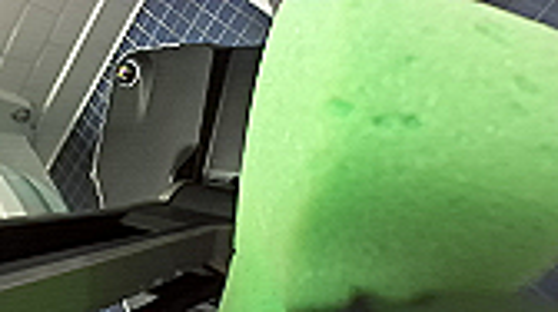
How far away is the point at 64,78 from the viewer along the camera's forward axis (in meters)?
0.922

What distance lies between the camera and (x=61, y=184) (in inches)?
40.03

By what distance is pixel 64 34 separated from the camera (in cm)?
86.6

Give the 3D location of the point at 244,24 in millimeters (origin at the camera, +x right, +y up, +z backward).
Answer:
(-74, 366, -792)

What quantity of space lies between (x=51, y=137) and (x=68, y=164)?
0.103 metres

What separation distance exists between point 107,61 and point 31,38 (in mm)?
214

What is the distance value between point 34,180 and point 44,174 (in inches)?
3.41

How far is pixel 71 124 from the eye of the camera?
1.013 m

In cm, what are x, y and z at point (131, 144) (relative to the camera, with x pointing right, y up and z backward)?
(-25.8, 2.6, -53.3)

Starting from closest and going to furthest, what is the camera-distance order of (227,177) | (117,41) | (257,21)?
(227,177), (257,21), (117,41)

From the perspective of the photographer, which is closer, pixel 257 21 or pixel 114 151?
pixel 114 151

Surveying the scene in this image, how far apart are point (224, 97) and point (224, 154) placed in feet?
0.352

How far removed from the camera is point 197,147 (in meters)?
0.481

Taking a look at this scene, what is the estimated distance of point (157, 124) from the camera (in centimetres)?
52.1

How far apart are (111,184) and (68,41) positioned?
0.633 metres

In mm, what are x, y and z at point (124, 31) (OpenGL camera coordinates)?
(-489, 425, -964)

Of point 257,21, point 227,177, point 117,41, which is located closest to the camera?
point 227,177

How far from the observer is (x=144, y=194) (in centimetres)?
49.8

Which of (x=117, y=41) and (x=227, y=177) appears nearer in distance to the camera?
(x=227, y=177)

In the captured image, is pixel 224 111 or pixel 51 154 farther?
pixel 51 154

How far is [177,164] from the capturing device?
0.451 meters

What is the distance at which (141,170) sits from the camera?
20.14 inches

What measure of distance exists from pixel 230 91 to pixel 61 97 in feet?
2.454
